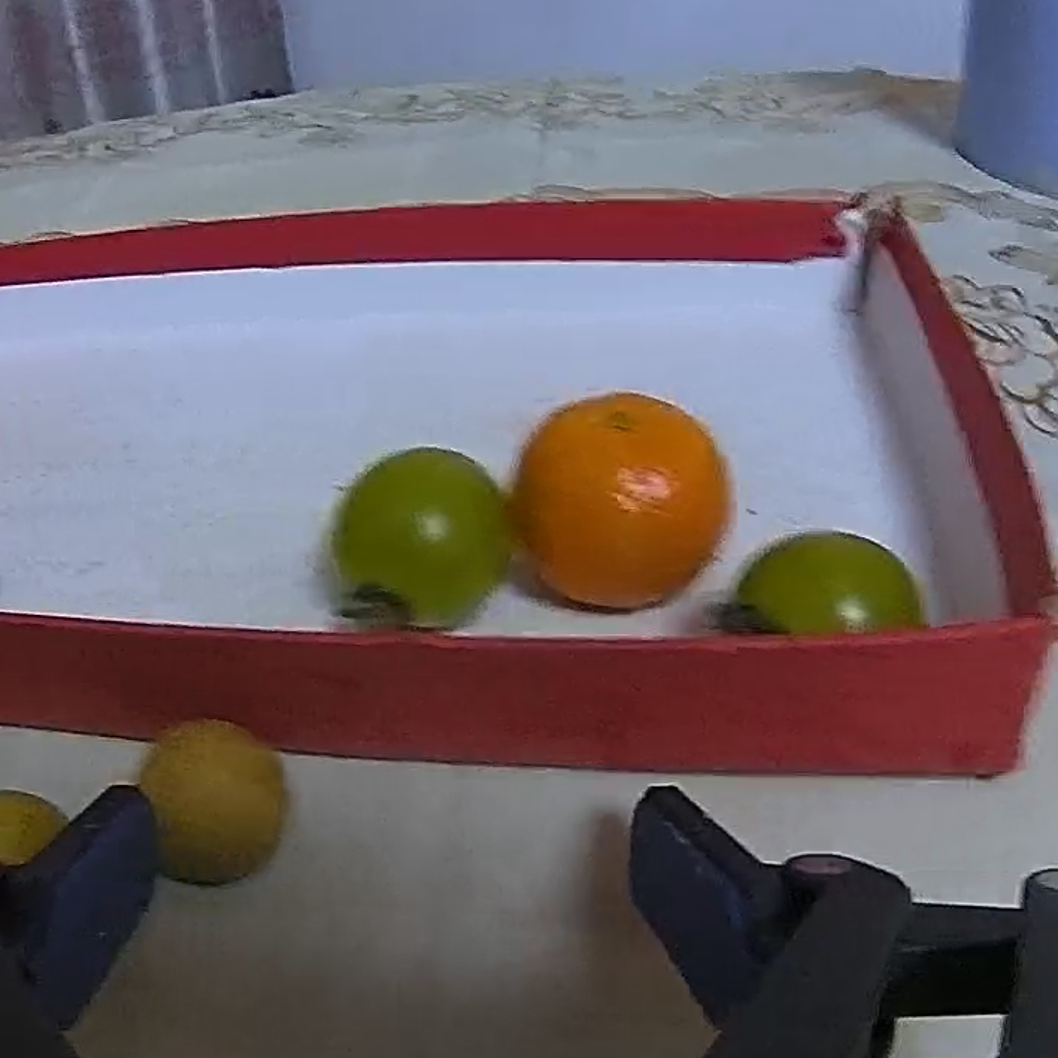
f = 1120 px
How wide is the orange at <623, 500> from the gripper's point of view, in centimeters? 4.1 cm
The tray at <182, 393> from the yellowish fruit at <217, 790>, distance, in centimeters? 17.0 cm
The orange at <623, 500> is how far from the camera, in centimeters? 20.0 cm
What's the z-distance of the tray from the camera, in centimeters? 31.2 cm
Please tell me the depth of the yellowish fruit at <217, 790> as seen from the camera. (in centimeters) 16.5 cm
